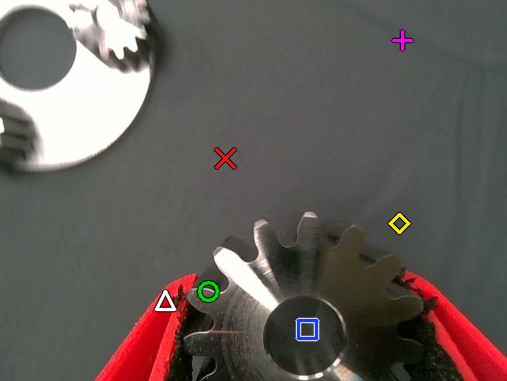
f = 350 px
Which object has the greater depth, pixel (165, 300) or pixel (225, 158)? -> pixel (225, 158)
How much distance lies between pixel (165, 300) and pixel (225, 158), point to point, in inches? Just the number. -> 6.0
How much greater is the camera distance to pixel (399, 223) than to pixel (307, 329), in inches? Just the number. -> 6.0
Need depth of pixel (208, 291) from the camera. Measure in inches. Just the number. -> 2.9
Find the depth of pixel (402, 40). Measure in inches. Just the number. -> 9.1
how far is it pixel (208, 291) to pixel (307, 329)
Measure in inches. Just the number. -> 0.9
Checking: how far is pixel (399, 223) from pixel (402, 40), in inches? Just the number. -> 4.8
